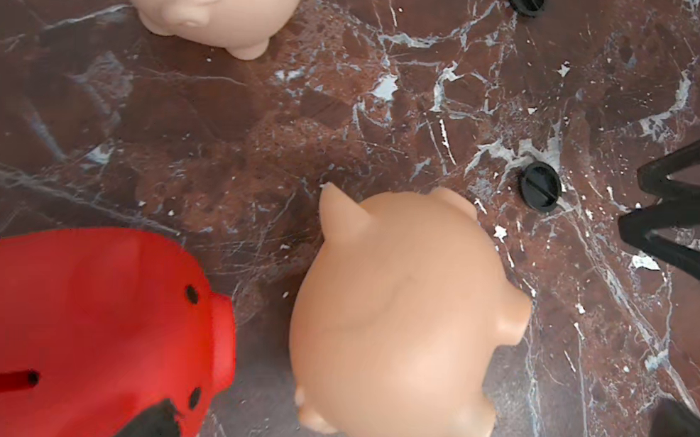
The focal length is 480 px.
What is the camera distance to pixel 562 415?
1.075 feet

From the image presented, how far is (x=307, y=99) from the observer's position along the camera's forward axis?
308 mm

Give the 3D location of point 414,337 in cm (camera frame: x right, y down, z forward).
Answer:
(2.8, 4.5, 20.3)

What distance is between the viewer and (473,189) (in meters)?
0.331

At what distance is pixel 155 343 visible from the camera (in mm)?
187

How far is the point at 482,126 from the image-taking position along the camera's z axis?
0.338m

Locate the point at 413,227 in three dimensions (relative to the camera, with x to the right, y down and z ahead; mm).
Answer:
(30, 3, 221)

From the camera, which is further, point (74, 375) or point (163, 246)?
point (163, 246)

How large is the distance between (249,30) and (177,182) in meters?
0.092

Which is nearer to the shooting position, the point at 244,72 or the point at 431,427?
the point at 431,427

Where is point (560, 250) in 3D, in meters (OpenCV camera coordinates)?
(0.157, 0.022, 0.343)

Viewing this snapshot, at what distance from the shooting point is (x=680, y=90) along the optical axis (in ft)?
1.293

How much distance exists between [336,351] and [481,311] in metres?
0.065

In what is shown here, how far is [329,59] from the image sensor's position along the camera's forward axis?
0.315m

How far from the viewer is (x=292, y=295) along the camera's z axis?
11.59 inches

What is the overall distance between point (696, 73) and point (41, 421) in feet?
1.692

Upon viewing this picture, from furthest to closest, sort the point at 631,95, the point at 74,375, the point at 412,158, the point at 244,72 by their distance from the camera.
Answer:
1. the point at 631,95
2. the point at 412,158
3. the point at 244,72
4. the point at 74,375

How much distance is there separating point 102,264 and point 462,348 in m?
0.142

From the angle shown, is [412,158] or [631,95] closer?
[412,158]

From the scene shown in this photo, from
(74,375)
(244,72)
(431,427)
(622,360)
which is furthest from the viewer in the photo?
(622,360)

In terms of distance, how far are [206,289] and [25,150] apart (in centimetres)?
13.2

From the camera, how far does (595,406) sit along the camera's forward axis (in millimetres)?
334

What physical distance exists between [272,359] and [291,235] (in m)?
0.065
